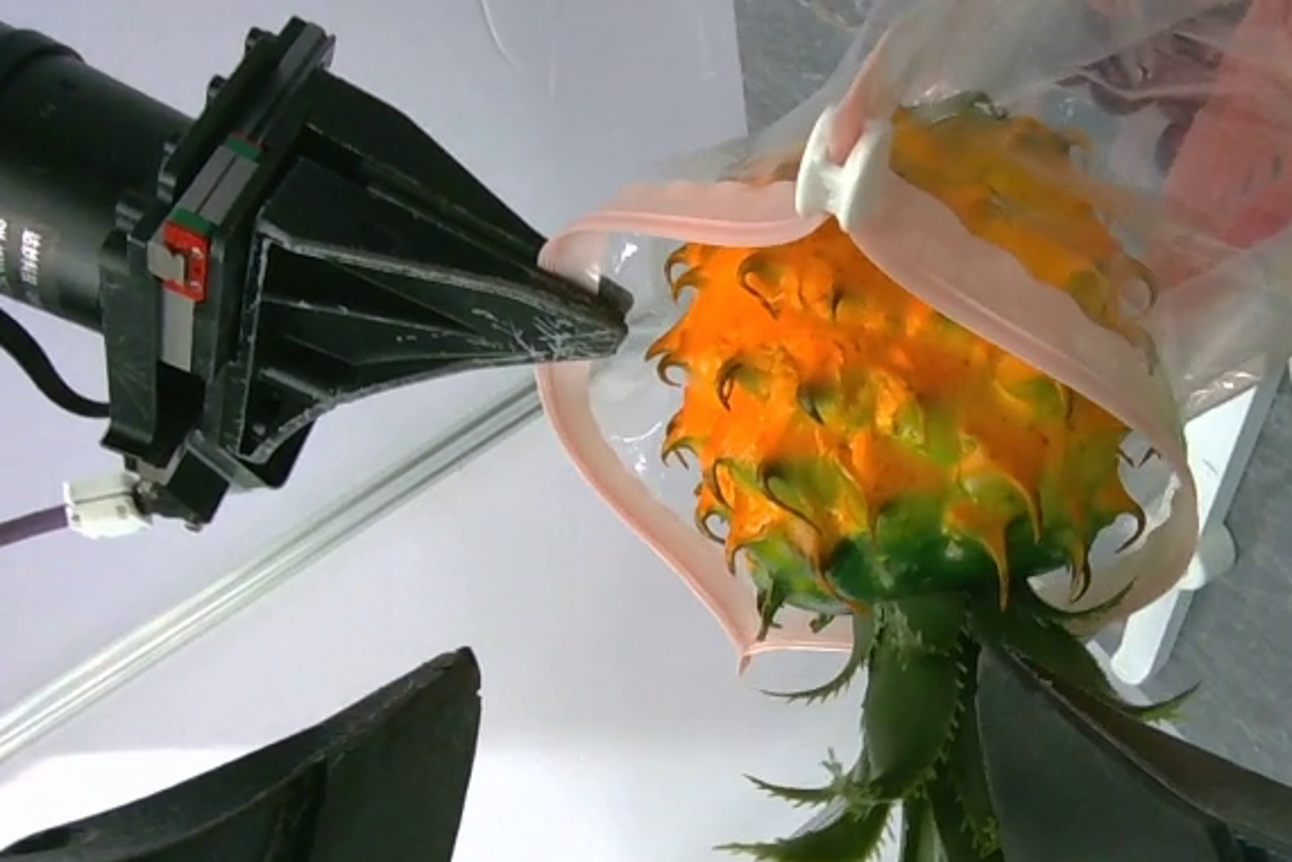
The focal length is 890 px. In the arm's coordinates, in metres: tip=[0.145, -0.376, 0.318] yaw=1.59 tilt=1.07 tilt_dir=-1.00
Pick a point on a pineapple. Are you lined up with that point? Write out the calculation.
Pineapple: pixel (907, 409)
Spot straight below the gripper: (886, 554)
Offset right in the image ≈ -0.017 m, ignoring height (the point only appears right of the landing spot because of the viewpoint)
Offset up in the image ≈ 0.009 m
Image right, in the arm's axes = (cos(yaw), sin(yaw)) = (cos(1.59), sin(1.59)) = (-0.019, 1.000)
Image up, in the arm's axes = (-sin(yaw), cos(yaw)) = (-1.000, -0.019)
Move = offset right × image right + offset up × image up = -0.017 × (-0.019, 1.000) + 0.009 × (-1.000, -0.019) = (-0.009, -0.017) m
New position = tip + move = (0.145, -0.376) + (-0.009, -0.017) = (0.136, -0.393) m
Length of the move = √((-0.009)² + (-0.017)²) = 0.019 m
Lined up (within 0.02 m)? 0.019 < 0.02, so yes
